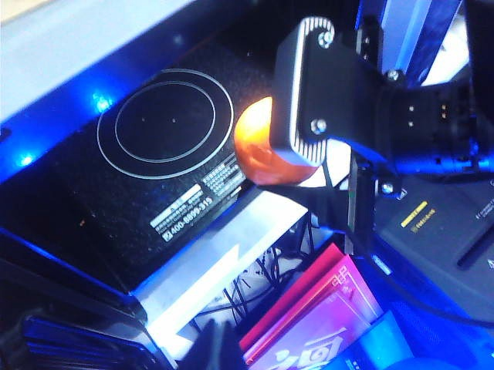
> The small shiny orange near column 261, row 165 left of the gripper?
no
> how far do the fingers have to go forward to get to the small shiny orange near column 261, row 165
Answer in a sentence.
Depth-wise, along the approach, the small shiny orange near column 261, row 165 lies in front of the fingers by 17.4 cm.
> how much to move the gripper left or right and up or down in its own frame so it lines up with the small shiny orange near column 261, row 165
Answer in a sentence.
In the gripper frame, pointing the fingers straight at the small shiny orange near column 261, row 165 calls for a shift of 1.3 cm right and 3.5 cm down.
